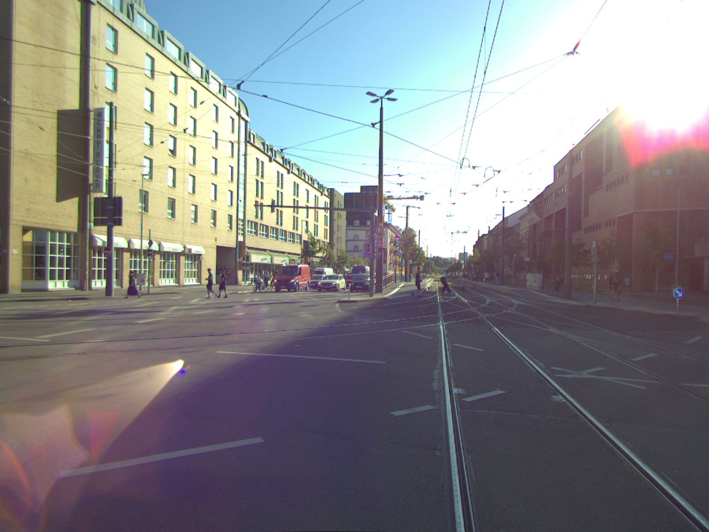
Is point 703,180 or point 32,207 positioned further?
point 703,180

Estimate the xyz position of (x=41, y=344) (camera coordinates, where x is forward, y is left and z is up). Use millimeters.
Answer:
(8157, 6047, -1451)

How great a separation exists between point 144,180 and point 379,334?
32.7m

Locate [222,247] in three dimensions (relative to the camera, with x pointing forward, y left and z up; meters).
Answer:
(52.78, 16.25, 2.20)

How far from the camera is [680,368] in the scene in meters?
7.30

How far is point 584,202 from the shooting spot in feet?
215

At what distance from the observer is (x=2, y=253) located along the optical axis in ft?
79.6

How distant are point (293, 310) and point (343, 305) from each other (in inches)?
138

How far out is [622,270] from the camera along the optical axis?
53189mm

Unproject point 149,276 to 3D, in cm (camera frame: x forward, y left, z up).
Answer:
(3685, 1776, -88)

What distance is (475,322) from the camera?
13.0 m

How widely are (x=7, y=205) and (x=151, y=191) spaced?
1304 cm

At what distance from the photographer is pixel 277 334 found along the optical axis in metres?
10.2

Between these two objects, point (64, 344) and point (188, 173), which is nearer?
point (64, 344)

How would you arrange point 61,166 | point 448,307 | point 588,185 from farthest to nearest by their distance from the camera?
point 588,185 → point 61,166 → point 448,307

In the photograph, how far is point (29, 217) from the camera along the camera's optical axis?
1004 inches

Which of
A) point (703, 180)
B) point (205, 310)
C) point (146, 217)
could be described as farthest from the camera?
point (703, 180)

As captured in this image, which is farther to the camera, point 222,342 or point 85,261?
point 85,261

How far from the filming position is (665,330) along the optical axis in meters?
11.9

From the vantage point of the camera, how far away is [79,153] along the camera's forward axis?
96.5ft

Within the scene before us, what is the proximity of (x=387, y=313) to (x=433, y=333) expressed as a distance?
4.59 meters

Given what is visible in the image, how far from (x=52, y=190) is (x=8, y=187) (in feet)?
9.95

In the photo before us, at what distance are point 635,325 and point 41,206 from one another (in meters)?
31.2
